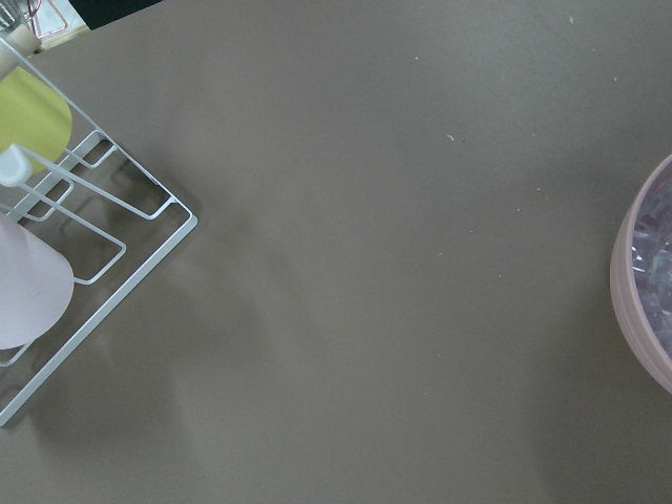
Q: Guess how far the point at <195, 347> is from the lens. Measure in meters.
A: approximately 0.390 meters
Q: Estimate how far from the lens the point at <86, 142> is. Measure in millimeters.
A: approximately 440 millimeters
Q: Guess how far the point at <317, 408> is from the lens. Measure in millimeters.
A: approximately 369 millimeters
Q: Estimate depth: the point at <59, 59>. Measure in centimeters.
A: approximately 48.2 centimeters
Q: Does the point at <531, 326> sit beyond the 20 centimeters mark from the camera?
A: yes
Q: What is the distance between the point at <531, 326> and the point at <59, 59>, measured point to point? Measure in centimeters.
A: approximately 50.3 centimeters
